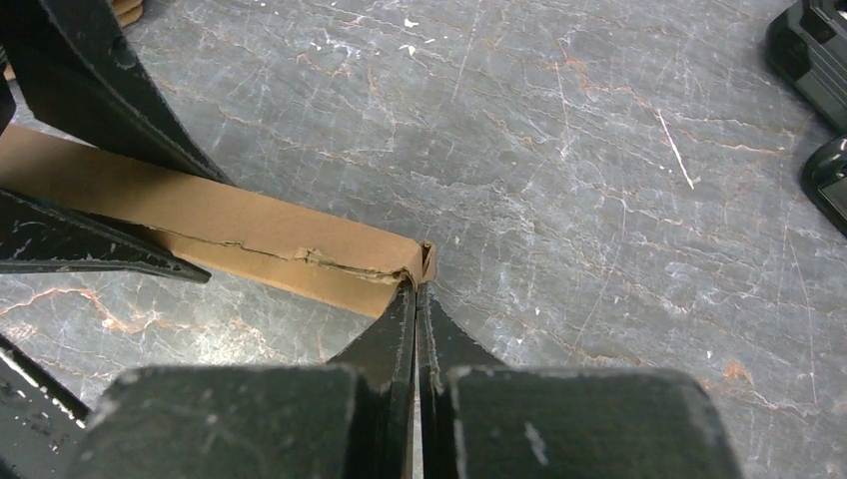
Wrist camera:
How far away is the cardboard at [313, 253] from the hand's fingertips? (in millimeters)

37mm.

